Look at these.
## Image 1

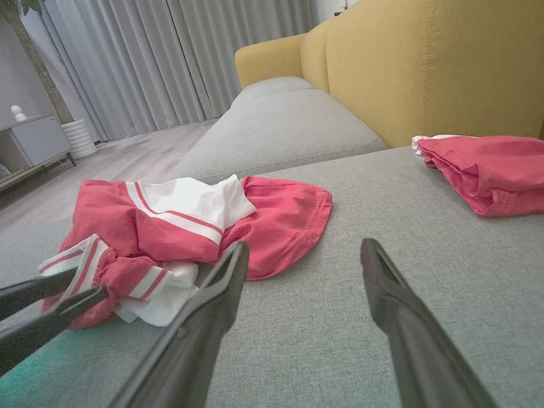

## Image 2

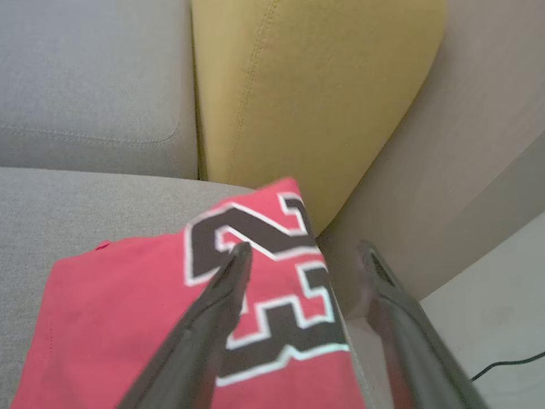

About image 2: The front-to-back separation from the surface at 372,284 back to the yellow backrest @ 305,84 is 0.309 meters.
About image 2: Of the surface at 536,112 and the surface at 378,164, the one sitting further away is the surface at 378,164.
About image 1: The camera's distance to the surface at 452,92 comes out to 0.533 meters.
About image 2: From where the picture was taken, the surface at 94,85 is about 0.494 meters away.
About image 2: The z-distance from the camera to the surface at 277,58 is 0.370 meters.
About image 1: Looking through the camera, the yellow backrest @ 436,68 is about 0.525 meters away.
